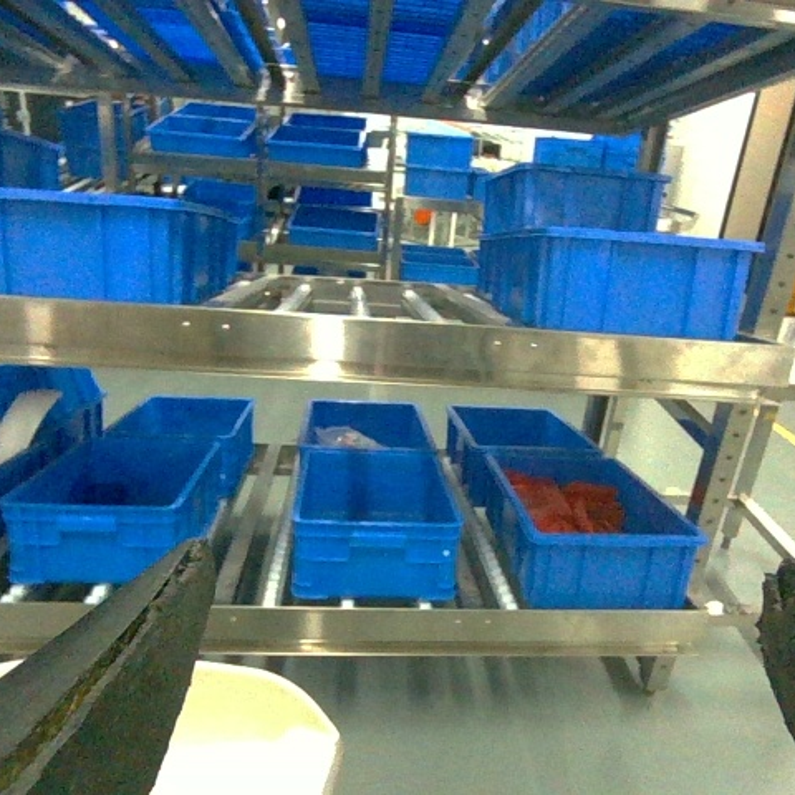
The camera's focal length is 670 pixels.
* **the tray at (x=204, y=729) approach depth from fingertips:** 0.08 meters
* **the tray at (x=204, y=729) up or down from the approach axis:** down
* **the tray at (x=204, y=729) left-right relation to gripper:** left
